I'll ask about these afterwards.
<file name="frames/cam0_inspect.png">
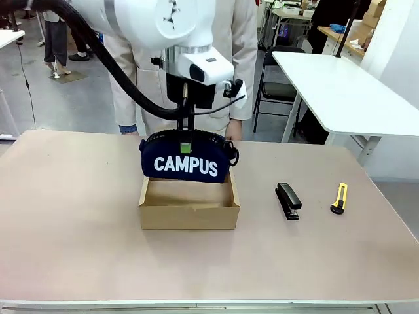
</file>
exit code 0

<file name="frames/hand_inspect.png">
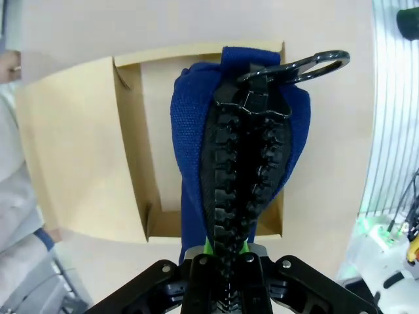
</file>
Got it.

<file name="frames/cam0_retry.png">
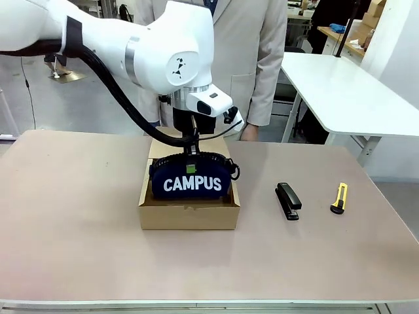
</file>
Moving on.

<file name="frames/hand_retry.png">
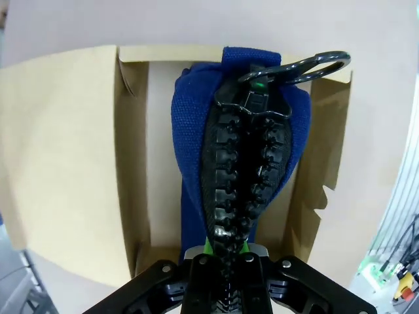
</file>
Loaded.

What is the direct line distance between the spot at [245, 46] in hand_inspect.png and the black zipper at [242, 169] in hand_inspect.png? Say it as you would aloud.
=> Seventeen centimetres
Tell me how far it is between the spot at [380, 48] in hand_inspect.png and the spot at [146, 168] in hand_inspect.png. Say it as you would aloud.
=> Fifty-five centimetres
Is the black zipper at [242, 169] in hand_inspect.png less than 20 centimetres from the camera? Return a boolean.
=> True
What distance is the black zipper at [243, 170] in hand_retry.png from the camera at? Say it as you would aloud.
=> Ten centimetres
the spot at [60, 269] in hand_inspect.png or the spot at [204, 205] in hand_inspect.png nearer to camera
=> The spot at [204, 205] in hand_inspect.png
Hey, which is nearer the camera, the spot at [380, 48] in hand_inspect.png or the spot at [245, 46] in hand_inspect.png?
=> The spot at [245, 46] in hand_inspect.png
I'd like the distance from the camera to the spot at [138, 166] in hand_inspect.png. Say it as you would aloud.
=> Thirty centimetres
